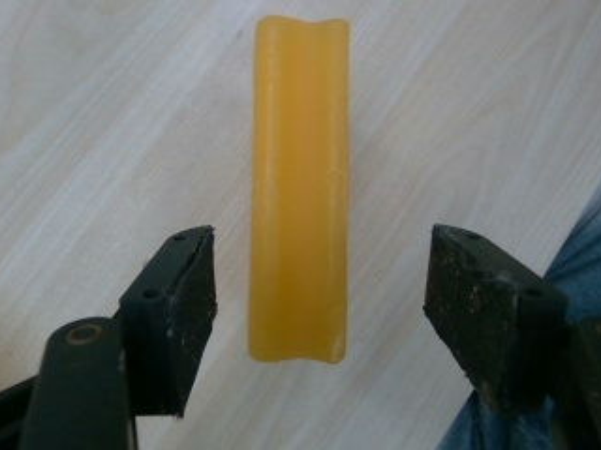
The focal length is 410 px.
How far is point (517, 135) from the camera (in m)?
0.205
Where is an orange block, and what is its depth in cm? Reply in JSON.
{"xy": [299, 188], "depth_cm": 12.1}
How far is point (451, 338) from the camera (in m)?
0.091
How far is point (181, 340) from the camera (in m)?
0.075
